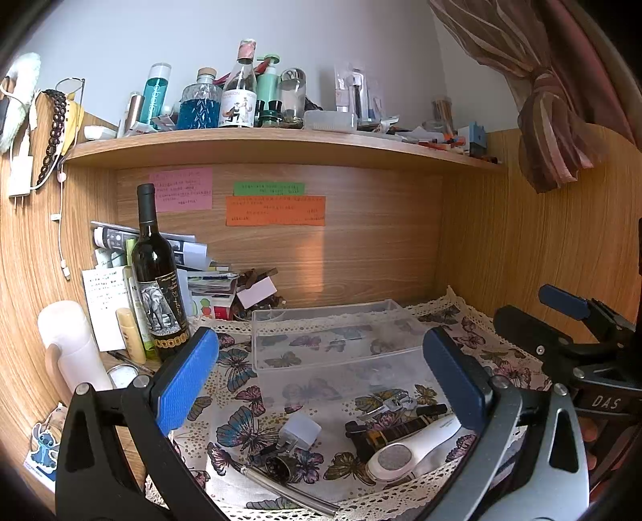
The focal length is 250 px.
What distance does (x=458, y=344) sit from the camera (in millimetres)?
401

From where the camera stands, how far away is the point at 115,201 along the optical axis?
377 mm

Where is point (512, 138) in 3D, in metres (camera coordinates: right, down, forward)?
(0.371, -0.235, 0.328)

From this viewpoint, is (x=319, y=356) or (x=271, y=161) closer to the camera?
(x=319, y=356)

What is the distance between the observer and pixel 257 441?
0.21 meters

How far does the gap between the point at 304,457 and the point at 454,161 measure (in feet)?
1.46

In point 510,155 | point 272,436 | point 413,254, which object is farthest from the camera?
point 413,254

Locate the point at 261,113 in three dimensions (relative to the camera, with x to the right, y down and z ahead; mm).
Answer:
(-86, -209, 301)

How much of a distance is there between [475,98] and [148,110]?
2.315 ft

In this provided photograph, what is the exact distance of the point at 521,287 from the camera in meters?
0.35

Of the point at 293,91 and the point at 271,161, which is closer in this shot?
the point at 293,91

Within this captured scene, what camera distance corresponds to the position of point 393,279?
1.953ft

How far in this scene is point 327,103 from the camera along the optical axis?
472mm

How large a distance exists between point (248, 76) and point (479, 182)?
489 mm

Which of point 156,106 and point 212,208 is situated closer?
point 156,106

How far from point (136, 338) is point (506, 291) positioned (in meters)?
0.68

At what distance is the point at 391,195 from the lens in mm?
542

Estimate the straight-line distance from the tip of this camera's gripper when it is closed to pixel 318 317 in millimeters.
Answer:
304

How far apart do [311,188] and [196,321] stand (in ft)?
1.11

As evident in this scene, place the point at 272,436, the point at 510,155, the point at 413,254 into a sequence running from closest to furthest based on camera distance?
1. the point at 272,436
2. the point at 510,155
3. the point at 413,254

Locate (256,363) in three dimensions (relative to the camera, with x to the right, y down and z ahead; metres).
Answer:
(-0.074, 0.119, 0.257)

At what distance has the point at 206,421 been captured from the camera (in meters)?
0.22

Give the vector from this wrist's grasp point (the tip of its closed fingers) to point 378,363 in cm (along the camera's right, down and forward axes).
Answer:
(7.1, 9.5, 15.0)

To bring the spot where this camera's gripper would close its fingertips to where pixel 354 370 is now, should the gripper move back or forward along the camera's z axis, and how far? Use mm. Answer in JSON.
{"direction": "forward", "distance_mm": 145}

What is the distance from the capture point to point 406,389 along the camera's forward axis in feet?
1.00

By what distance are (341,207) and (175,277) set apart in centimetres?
35.6

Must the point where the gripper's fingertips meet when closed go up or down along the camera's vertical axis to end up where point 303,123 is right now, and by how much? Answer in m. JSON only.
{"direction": "up", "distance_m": 0.192}
